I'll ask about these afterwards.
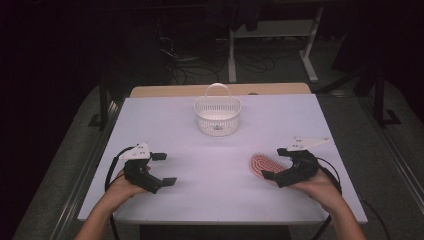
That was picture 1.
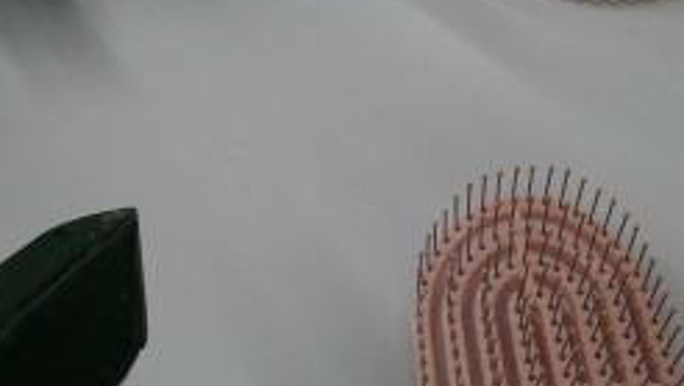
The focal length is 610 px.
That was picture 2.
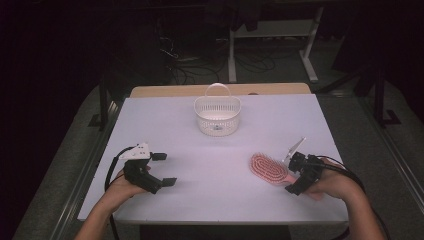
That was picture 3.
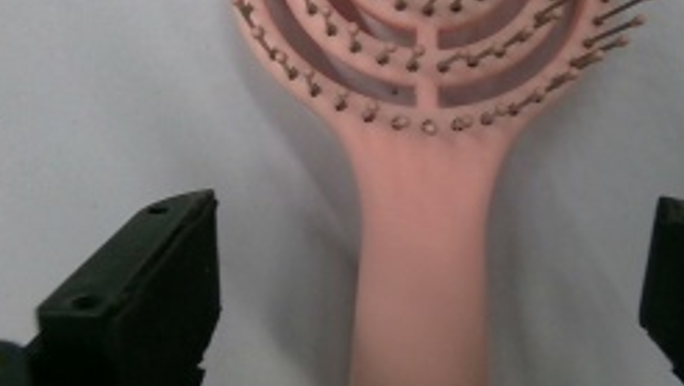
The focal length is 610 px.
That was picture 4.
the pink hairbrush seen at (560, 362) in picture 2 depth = 16cm
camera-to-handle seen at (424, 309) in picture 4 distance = 10cm
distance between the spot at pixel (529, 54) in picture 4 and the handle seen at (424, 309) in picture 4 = 5cm
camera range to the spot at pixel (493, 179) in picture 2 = 21cm
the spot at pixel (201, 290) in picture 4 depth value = 9cm
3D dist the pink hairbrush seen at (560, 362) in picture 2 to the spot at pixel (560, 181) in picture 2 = 7cm
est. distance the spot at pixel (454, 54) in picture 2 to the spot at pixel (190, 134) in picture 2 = 12cm
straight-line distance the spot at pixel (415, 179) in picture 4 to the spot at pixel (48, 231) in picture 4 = 7cm
